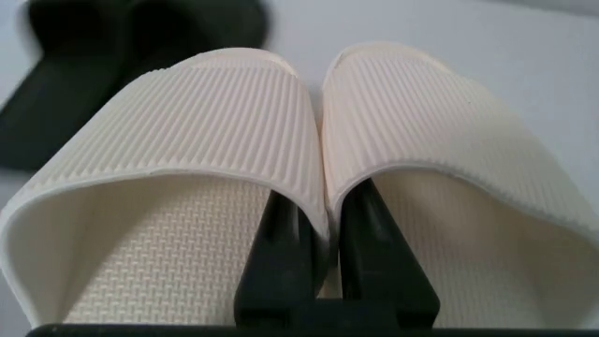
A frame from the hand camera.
From where the picture was taken, pixel <303, 15> is about 32 centimetres away.
Pixel <466, 60> appears at a camera distance of 29 centimetres.
In the depth comparison of pixel <431, 35> and pixel <194, 45>, the closer one is pixel <194, 45>.
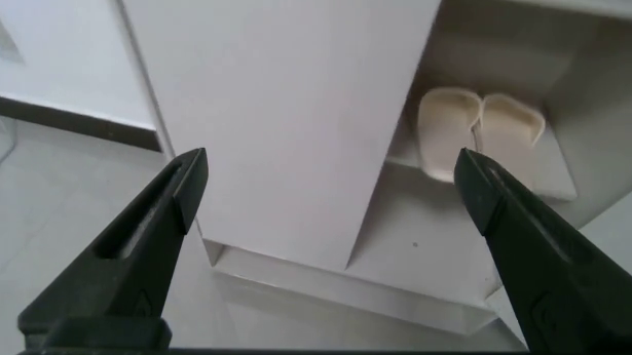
From where the picture was taken, pixel <27, 76> is about 79 centimetres away.
Pixel <487, 108> appears at a camera distance of 46 centimetres.
In the depth comparison of pixel <235, 269> and pixel <215, 101>, the closer one is pixel <215, 101>.
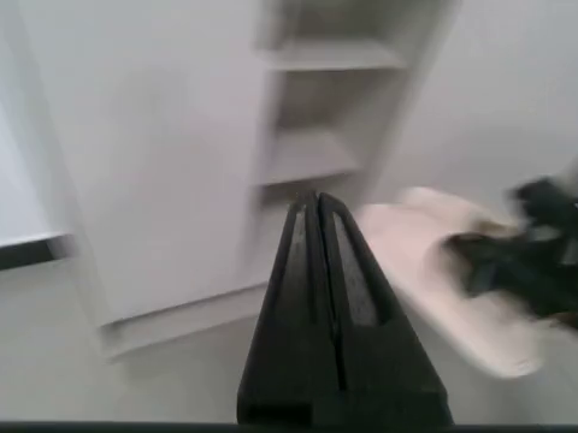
From where the picture was taken, pixel <83, 175> is about 43 centimetres away.
Pixel <198, 304> appears at a camera distance of 69 centimetres.
In the depth comparison of pixel <228, 360> and pixel <155, 206>, the closer one is pixel <155, 206>.
